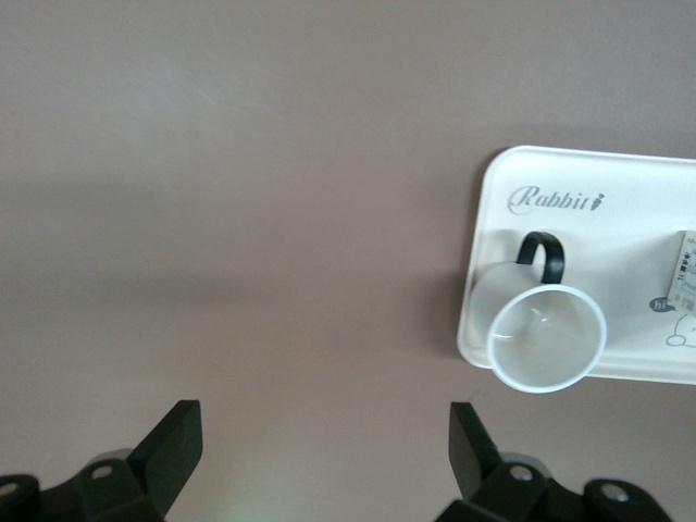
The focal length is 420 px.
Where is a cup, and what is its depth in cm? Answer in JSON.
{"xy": [539, 326], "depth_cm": 42.6}
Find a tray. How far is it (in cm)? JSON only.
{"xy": [620, 211], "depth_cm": 39.2}
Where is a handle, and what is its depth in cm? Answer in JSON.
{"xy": [555, 265], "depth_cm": 33.1}
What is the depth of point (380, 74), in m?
0.36
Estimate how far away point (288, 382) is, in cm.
45.3
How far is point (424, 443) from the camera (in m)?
0.47
